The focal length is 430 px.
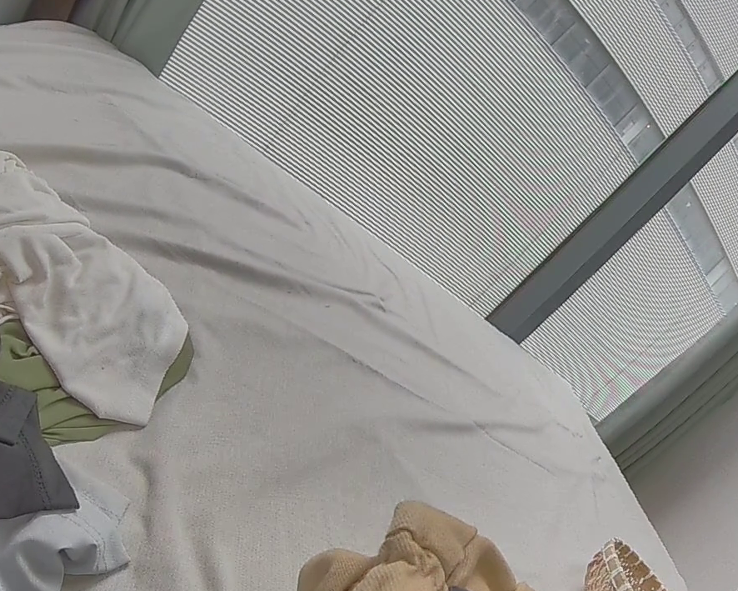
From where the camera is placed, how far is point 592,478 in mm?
876

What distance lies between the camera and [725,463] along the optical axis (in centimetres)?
137.3

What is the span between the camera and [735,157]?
3.841 feet

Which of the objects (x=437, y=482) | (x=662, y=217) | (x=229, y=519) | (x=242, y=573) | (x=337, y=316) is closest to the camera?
(x=242, y=573)

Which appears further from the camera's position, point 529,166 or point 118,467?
point 529,166

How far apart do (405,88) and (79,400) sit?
3.681 ft

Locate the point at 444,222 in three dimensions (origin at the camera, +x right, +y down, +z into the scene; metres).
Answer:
(0.230, -0.229, 1.335)

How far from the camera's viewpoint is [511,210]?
1.338 m

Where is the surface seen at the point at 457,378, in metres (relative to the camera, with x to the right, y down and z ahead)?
(0.165, 0.153, 0.782)

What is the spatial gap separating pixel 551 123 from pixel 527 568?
121.6cm

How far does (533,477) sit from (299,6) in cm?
121.5

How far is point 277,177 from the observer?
1.004 metres

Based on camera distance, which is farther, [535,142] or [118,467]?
[535,142]

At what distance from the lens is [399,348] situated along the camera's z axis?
70.7 centimetres

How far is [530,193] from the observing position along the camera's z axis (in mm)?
1316

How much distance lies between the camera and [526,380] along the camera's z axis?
1.119 m

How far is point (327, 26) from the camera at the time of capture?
41.60 inches

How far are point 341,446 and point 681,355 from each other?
170.3 centimetres

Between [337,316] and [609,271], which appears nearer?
[337,316]

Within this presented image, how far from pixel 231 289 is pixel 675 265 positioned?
5.038 feet

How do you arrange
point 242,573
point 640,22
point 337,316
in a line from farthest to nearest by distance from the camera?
point 640,22 > point 337,316 > point 242,573

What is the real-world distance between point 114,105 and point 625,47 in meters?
1.341

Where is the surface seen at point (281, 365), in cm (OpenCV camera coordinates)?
(-9.7, 7.5, 47.1)
